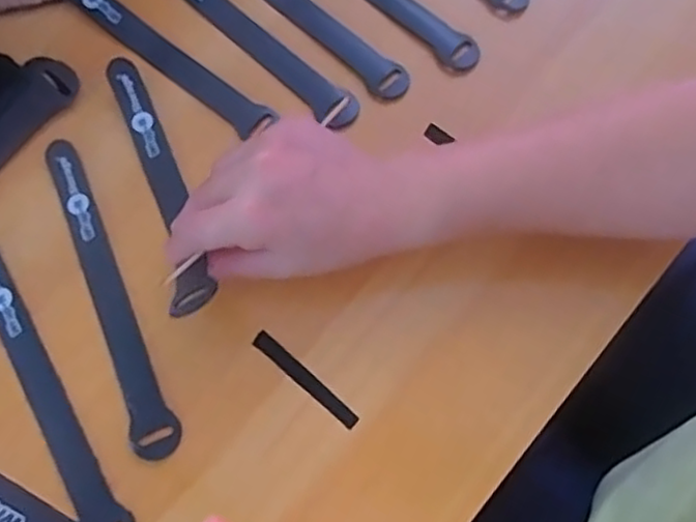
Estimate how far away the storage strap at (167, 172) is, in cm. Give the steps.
Opposite edges: (129, 60), (195, 311)
Actual size: about 15.0 cm
Size in pixels = sqrt((195 - 129)^2 + (311 - 60)^2) = 260 px
Focal length: about 700 px
Depth = focal length * actual size / size in pixels = 700 * 15.0 / 260 = 40.4 cm
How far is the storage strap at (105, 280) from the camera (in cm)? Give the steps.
Opposite edges: (47, 148), (165, 457)
Actual size: about 18.6 cm
Size in pixels = sqrt((165 - 47)^2 + (457 - 148)^2) = 331 px
Depth = focal length * actual size / size in pixels = 700 * 18.6 / 331 = 39.3 cm
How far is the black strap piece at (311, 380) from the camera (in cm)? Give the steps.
Opposite edges: (256, 335), (356, 423)
Actual size: about 7.3 cm
Size in pixels = sqrt((356 - 256)^2 + (423 - 335)^2) = 133 px
Depth = focal length * actual size / size in pixels = 700 * 7.3 / 133 = 38.4 cm
